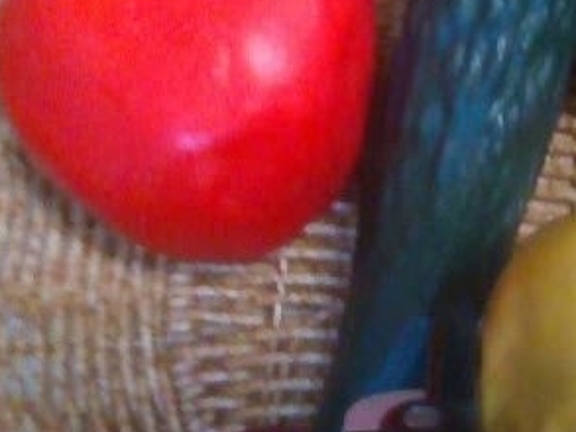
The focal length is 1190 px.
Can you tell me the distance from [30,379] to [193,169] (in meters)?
0.069

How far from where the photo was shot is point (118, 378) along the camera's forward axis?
0.258 m

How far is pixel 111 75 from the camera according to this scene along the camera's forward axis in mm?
206

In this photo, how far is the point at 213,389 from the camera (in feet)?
0.847

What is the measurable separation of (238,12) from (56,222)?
7.9cm

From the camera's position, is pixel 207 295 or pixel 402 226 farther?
pixel 207 295

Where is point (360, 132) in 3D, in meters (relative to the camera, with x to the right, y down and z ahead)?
(0.014, -0.016, 0.224)

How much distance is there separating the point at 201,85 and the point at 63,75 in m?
0.025

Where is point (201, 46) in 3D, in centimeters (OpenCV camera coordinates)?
(-1.5, -2.9, 20.2)

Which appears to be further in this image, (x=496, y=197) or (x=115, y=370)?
(x=115, y=370)

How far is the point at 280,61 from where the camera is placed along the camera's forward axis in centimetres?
20.3

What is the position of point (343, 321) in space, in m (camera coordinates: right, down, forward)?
(0.011, 0.021, 0.233)

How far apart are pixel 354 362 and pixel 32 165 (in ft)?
0.270

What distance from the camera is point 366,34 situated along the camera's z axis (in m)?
0.216

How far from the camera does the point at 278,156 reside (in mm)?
210

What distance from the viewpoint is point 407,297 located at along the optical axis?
220mm

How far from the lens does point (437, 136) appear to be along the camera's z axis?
21.3 centimetres

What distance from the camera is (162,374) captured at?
0.848 ft

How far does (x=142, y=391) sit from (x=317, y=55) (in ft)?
0.296

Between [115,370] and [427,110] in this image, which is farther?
[115,370]

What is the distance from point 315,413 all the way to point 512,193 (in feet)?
0.204
